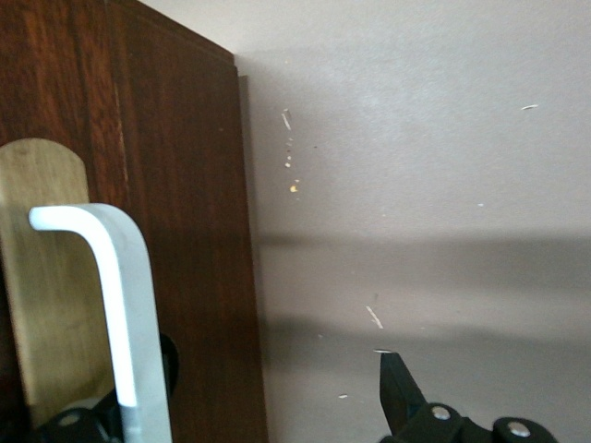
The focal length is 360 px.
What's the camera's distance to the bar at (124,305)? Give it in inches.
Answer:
4.2 inches.
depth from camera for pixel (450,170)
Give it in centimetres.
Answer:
20.7 centimetres.
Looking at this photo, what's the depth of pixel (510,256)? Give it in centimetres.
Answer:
20.2 centimetres.
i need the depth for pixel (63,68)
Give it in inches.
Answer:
5.2 inches.
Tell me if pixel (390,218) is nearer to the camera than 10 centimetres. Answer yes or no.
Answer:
No.
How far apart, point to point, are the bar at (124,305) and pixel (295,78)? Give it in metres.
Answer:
0.180 metres.
